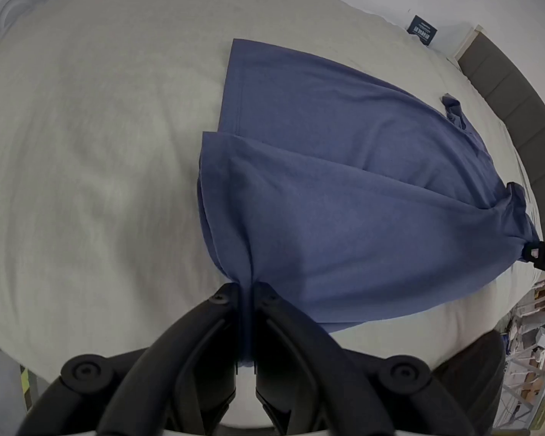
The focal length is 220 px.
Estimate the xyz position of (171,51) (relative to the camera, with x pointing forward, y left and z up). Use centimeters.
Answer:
(20.7, 13.0, 21.8)

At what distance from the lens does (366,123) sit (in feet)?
0.79

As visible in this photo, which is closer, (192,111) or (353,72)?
(192,111)

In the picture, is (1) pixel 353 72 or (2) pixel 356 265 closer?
(2) pixel 356 265

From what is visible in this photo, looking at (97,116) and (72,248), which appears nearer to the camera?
(72,248)

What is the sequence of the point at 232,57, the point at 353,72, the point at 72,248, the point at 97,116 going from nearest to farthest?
the point at 72,248 < the point at 97,116 < the point at 232,57 < the point at 353,72

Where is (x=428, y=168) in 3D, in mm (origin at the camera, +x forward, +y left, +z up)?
(249, -220, 61)

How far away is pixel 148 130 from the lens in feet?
0.56

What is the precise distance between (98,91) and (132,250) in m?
0.20

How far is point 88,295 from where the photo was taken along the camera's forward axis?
12.5 cm

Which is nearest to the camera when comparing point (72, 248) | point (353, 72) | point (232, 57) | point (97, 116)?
point (72, 248)

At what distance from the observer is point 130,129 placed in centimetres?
16.7

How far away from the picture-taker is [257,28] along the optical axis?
26.9 cm

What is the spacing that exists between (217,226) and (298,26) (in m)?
0.41

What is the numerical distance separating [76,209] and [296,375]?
0.20 metres

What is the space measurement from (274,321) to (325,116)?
222 mm

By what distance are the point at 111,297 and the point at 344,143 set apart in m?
0.26

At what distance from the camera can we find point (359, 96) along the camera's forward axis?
254mm

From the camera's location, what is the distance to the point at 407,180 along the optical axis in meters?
0.23

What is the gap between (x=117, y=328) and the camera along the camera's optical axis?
12.8cm

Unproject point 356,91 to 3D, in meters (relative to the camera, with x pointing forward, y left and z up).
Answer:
(0.255, -0.123, 0.171)

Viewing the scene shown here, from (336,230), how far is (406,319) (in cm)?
14.7

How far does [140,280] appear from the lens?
0.466 feet
